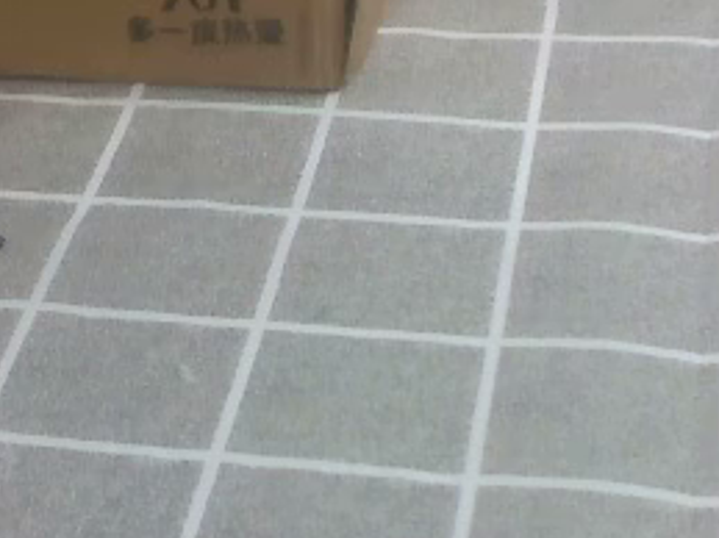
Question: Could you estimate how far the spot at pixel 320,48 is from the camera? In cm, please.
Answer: It's about 39.2 centimetres away.

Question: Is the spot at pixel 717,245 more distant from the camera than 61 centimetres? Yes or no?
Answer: no

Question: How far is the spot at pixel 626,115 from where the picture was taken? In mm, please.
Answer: Estimated at 396 millimetres.

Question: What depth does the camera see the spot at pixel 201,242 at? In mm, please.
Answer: About 364 millimetres.

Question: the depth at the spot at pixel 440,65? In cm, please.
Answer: Approximately 41.8 centimetres.

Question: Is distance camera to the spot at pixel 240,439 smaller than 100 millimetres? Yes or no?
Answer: no

